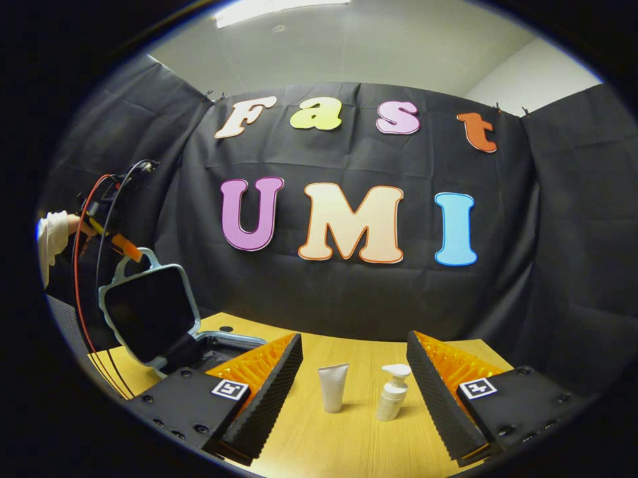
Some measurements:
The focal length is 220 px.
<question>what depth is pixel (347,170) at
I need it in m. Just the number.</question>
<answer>0.817</answer>
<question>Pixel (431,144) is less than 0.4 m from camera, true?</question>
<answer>No</answer>
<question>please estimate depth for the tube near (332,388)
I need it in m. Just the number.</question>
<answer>0.290</answer>
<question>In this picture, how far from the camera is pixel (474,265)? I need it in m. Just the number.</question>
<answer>0.622</answer>
